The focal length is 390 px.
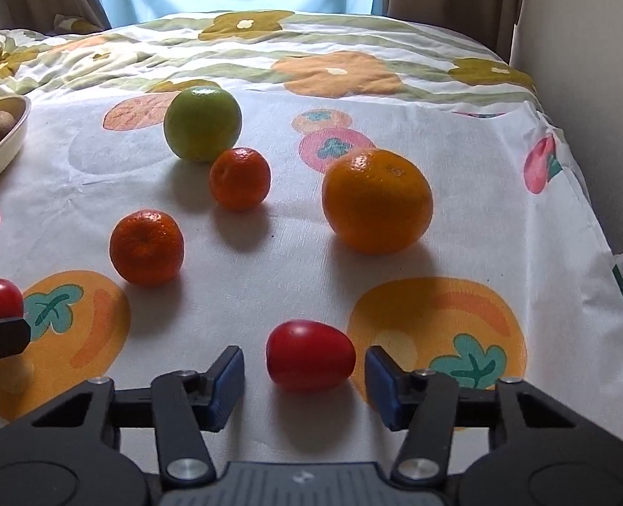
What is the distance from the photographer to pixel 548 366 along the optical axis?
14.3 cm

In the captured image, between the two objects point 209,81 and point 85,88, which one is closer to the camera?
point 209,81

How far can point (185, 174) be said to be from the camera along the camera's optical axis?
254 millimetres

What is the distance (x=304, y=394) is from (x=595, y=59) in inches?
40.08

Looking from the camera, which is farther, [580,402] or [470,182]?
[470,182]

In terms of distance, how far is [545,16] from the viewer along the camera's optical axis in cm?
87.6

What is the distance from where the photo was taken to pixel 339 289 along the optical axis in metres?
0.192

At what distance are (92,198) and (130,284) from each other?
0.091 m

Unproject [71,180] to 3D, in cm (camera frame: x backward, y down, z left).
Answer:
(-25.4, -5.6, 18.1)

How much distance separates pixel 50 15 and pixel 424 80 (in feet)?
5.615

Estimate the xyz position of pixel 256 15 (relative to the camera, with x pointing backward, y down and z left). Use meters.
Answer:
(-1.072, -0.756, 0.168)

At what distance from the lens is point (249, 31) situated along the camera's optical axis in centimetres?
99.8

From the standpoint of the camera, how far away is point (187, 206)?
9.16 inches

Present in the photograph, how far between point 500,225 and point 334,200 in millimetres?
110

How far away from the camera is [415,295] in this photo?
0.189 meters

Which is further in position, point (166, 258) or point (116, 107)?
point (116, 107)

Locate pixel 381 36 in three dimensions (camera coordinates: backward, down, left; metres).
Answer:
(-0.949, -0.594, -0.195)

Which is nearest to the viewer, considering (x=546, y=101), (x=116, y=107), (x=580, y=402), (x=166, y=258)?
(x=580, y=402)

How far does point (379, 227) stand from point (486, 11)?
139.9 cm

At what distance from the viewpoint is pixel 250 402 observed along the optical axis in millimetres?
152

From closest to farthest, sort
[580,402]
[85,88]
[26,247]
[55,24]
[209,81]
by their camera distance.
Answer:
[580,402] < [26,247] < [209,81] < [85,88] < [55,24]

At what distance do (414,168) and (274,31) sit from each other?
996 mm

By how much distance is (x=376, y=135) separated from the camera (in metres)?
0.289
